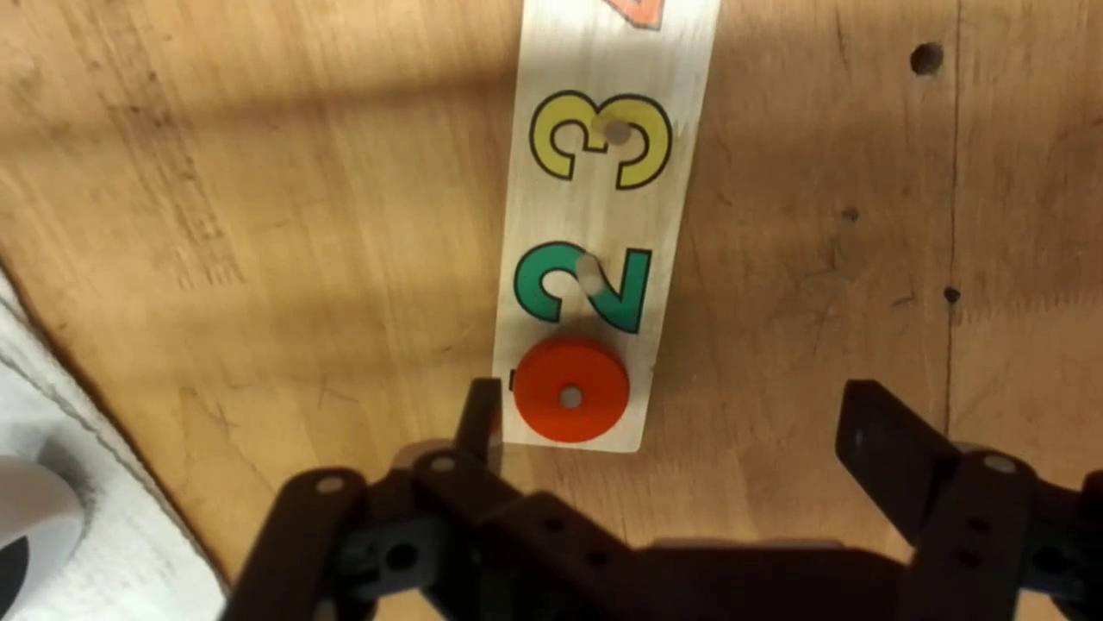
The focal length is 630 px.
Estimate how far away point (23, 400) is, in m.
0.210
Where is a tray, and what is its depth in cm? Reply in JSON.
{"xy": [592, 216], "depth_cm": 20.1}
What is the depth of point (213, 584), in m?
0.244
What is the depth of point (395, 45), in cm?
18.4
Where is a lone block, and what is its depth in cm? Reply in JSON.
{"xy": [572, 368], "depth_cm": 20.0}
